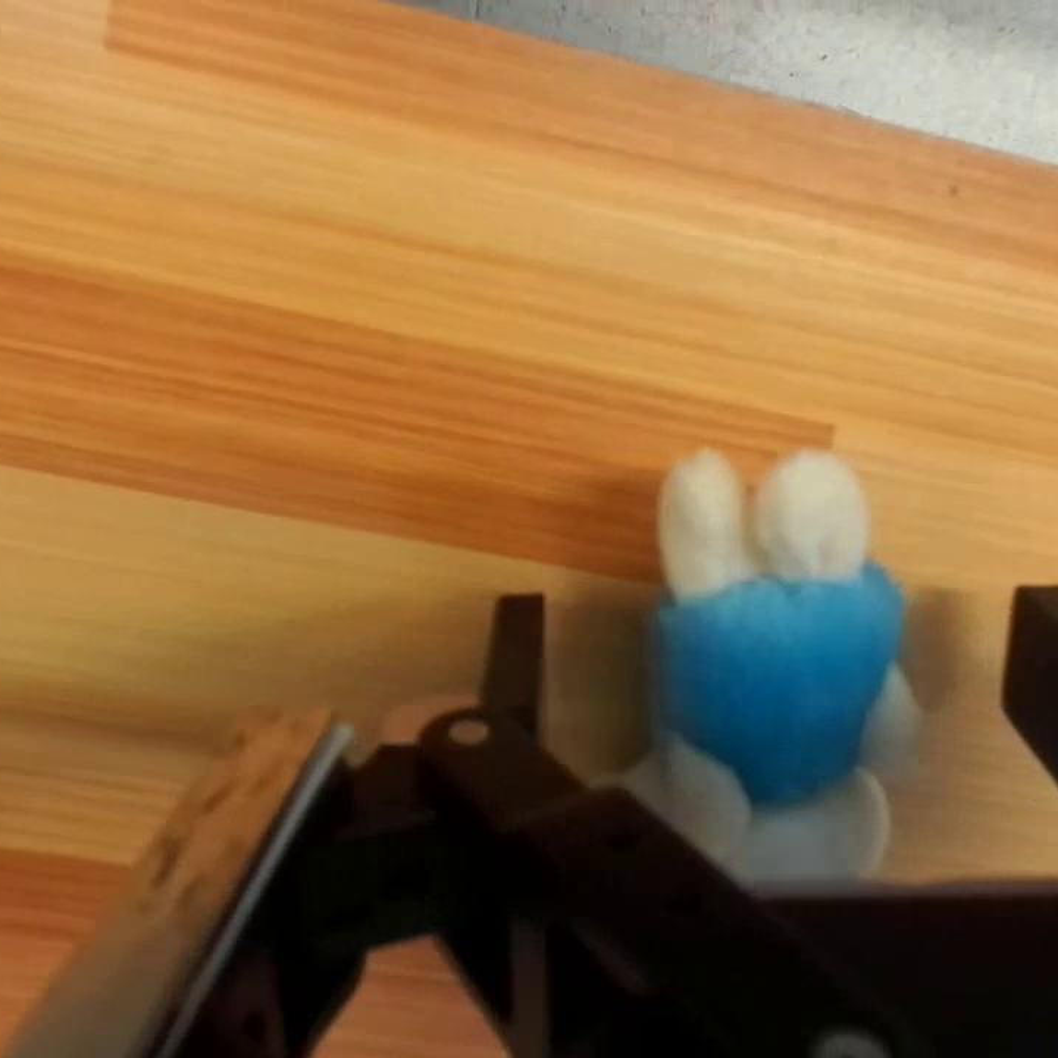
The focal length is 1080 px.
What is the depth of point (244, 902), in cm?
9.2
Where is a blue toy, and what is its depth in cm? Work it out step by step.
Position in the image: (785, 717)
Endpoints: (654, 650), (906, 680)
Span in pixels = sqrt((906 - 654)^2 + (680 - 650)^2) = 254 px
Physical span: about 4.4 cm
Depth = focal length * physical span / span in pixels = 1080 * 4.4 / 254 = 18.7 cm
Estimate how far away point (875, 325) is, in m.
0.19
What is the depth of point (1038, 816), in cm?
21.0
